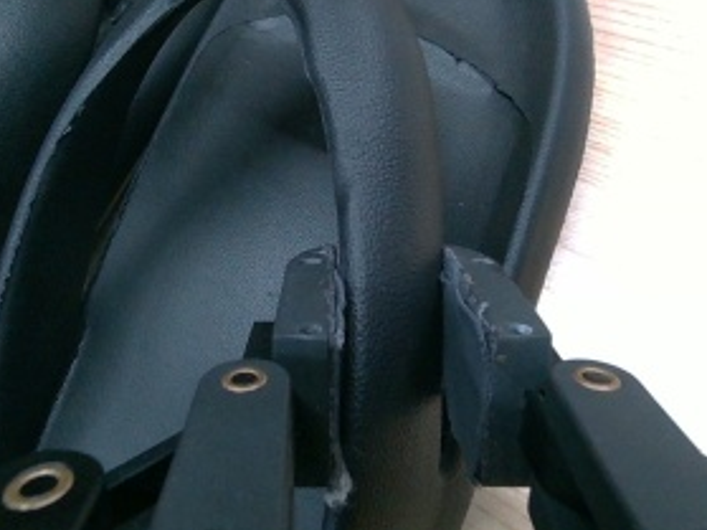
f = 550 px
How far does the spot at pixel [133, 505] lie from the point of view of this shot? 6 cm
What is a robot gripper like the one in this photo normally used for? It is normally used for picking up and holding things.
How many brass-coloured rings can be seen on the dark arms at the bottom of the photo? There are three brass-coloured rings.
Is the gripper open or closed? It is closed on a thick black band, so its jaws are held apart by the band.
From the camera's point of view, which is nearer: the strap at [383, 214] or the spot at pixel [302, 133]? the strap at [383, 214]
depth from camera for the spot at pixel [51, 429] 16 cm
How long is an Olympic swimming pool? An Olympic swimming pool is 50 metres long.
